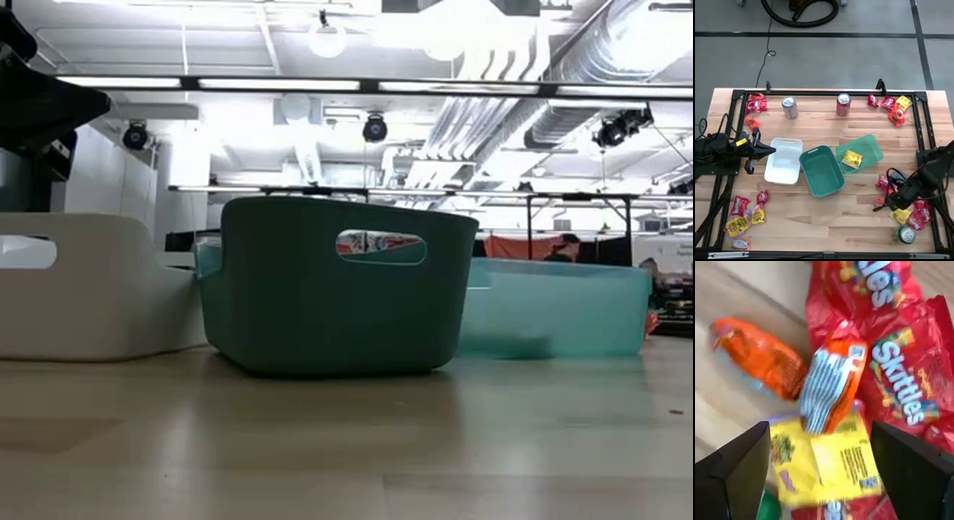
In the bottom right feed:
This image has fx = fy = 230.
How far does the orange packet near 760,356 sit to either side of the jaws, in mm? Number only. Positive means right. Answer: -36
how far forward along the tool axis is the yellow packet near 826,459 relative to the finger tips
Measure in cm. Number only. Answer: 4.5
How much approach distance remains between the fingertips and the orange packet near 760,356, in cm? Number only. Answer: 4.8
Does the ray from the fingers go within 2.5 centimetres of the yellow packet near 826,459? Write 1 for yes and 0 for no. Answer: 0
